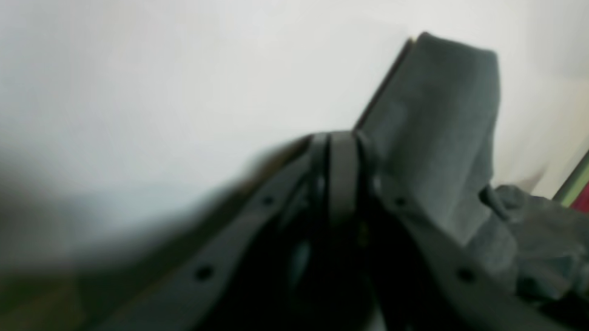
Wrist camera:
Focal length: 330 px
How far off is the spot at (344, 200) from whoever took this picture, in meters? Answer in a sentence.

In this image, the depth of the spot at (344, 200) is roughly 0.094 meters.

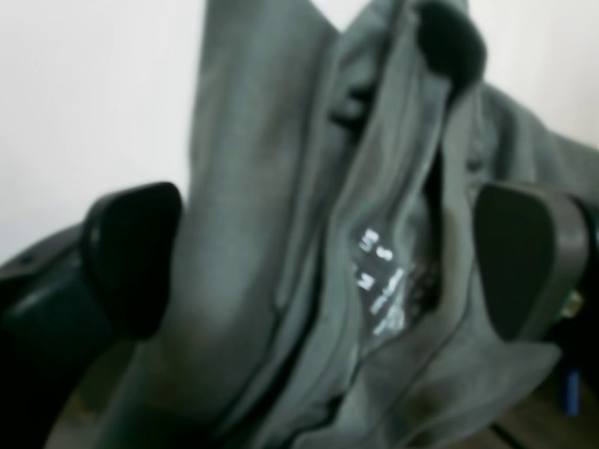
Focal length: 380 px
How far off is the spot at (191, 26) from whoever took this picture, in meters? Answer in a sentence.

In this image, the depth of the spot at (191, 26) is roughly 0.116 meters.

